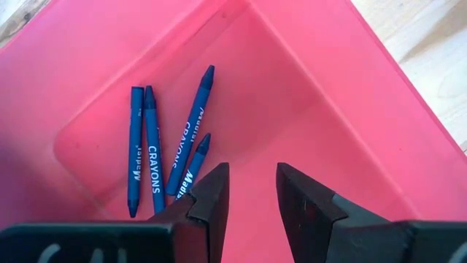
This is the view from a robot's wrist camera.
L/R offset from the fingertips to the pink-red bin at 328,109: Right by 0.053 meters.
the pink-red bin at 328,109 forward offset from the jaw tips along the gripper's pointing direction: 0.060 meters.
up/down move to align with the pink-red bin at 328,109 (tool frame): Up by 0.016 meters.
